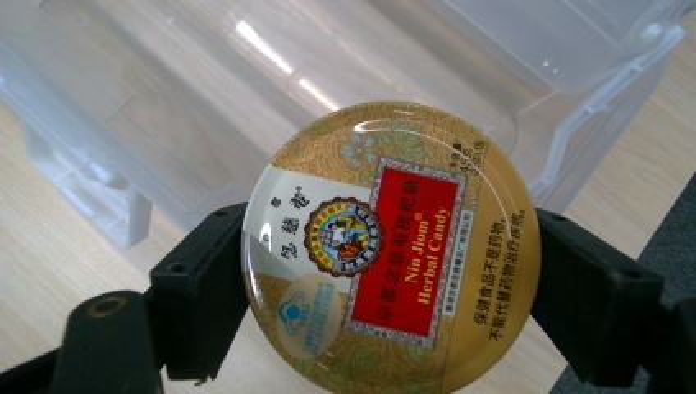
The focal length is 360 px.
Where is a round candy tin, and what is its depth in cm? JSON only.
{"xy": [393, 248], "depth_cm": 7.9}
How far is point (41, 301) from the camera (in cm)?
20.9
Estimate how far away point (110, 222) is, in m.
0.168
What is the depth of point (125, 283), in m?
0.214
